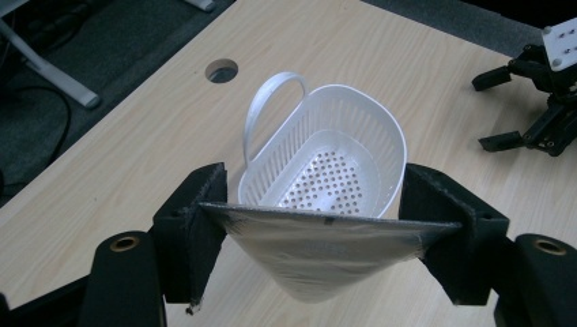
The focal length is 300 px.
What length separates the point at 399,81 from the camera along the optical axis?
42.4cm

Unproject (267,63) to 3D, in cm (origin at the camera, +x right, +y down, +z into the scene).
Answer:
(-3.2, -15.1, 44.3)

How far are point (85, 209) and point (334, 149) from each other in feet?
1.004

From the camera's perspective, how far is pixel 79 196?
13.91 inches

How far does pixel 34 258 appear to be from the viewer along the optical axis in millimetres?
322

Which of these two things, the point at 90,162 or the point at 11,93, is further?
the point at 11,93

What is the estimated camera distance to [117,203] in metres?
0.348

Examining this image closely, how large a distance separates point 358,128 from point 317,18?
26.1 cm

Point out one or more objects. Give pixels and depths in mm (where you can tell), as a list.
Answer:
- pouch [320,251]
- basket [381,115]: 280 mm

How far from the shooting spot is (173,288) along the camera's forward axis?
7.2 centimetres

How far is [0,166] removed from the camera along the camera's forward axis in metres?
1.138

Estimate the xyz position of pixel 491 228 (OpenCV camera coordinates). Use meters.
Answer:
(0.046, 0.014, 0.066)

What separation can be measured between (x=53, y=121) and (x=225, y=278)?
1.329 metres

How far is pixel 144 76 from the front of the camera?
130.8 cm

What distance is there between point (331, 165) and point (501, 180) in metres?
0.202

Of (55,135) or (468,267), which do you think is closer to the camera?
(468,267)

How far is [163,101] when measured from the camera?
0.416 meters

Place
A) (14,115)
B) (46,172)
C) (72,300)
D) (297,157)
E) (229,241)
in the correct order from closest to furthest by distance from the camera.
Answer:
(72,300) < (229,241) < (297,157) < (46,172) < (14,115)
